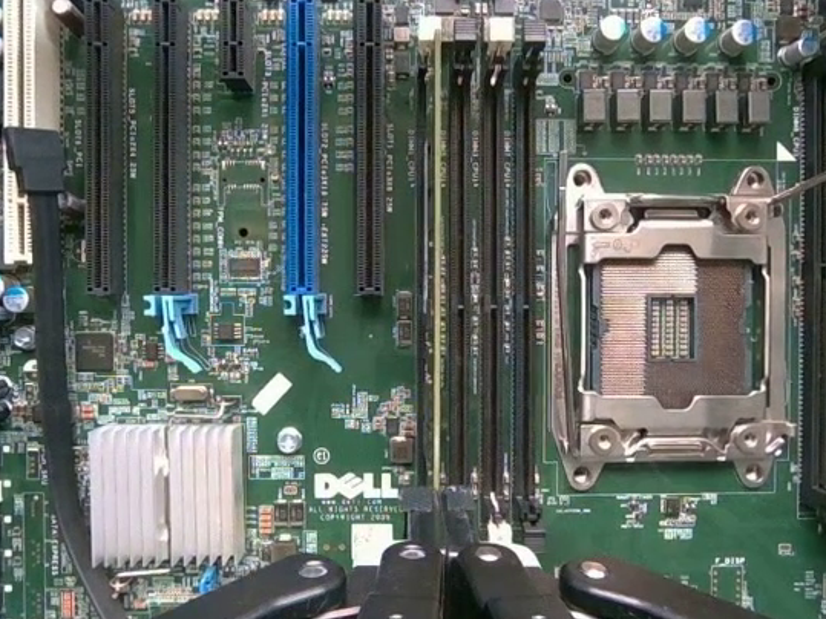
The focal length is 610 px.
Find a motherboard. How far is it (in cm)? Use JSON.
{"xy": [314, 437], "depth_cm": 19.1}
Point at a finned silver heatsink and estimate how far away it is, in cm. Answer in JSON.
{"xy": [166, 494], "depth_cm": 18.3}
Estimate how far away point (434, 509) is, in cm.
13.7
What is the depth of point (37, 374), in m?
0.180
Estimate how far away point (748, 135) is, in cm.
19.3
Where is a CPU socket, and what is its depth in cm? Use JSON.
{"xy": [671, 327], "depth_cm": 19.1}
